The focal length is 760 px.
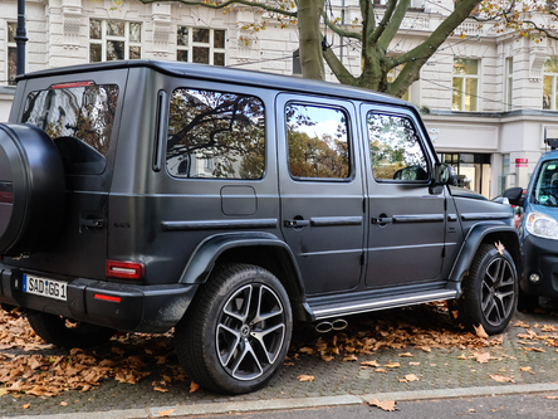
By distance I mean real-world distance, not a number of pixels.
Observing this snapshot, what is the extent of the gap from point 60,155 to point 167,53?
2145 cm

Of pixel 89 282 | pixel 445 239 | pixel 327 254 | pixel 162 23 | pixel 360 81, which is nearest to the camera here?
pixel 89 282

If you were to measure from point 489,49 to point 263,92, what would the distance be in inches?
1078

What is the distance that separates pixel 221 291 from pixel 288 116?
1.39 meters

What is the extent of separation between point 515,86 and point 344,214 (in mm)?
26251

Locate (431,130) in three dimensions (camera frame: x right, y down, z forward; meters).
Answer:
(5.39, -2.79, 26.61)

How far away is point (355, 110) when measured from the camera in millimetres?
5872

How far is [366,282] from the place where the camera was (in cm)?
579

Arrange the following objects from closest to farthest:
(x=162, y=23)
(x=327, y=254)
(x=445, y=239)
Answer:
(x=327, y=254) < (x=445, y=239) < (x=162, y=23)

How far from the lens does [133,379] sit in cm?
512

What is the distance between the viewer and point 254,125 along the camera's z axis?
5.04 m

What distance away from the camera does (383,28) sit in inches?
430

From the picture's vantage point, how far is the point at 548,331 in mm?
7231

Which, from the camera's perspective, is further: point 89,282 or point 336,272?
point 336,272

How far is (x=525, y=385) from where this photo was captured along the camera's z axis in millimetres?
5249

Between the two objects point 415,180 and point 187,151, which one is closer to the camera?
point 187,151

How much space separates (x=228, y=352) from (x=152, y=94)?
168 cm

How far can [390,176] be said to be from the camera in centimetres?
607

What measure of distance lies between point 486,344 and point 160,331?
127 inches

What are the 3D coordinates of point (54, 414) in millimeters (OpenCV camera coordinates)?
(-1292, 1180, 4363)

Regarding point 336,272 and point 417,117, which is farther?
point 417,117

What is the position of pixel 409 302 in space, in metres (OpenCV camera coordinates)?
(1.03, 0.74, 5.99)

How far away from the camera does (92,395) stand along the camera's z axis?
480 centimetres
